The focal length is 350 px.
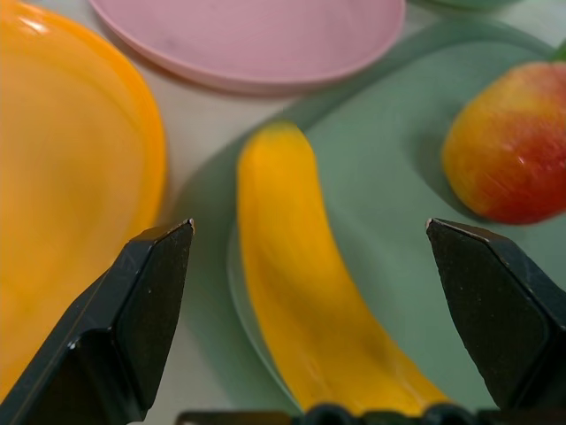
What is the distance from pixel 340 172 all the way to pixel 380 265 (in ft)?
0.167

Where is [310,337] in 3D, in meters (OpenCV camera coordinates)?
(0.009, 0.041, 0.116)

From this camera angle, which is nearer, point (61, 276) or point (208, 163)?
point (61, 276)

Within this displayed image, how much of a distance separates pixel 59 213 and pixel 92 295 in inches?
3.98

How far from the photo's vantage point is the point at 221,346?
129 millimetres

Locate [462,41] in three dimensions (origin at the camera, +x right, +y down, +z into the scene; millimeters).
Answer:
(127, -122, 244)

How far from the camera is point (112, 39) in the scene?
193 millimetres

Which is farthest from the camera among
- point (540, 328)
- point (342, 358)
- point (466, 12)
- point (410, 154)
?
point (466, 12)

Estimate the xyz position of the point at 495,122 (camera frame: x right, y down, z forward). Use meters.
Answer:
(0.088, -0.037, 0.142)

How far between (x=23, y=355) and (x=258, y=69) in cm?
16.9

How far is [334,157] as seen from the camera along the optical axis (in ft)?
0.592

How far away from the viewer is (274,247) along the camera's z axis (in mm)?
126

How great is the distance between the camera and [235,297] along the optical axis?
0.455 ft

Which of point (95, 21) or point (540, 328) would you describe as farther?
point (95, 21)

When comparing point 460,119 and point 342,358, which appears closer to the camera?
point 342,358

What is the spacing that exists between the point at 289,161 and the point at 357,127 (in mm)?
69

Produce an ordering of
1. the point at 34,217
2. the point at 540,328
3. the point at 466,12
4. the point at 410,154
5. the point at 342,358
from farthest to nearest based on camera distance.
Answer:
the point at 466,12 → the point at 410,154 → the point at 34,217 → the point at 342,358 → the point at 540,328

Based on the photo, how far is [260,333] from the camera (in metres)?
0.133

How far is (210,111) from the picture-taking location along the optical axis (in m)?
0.184

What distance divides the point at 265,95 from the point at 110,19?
88 mm

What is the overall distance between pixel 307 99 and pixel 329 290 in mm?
116

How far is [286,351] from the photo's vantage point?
11.8 centimetres

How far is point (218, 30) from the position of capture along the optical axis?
20.9cm
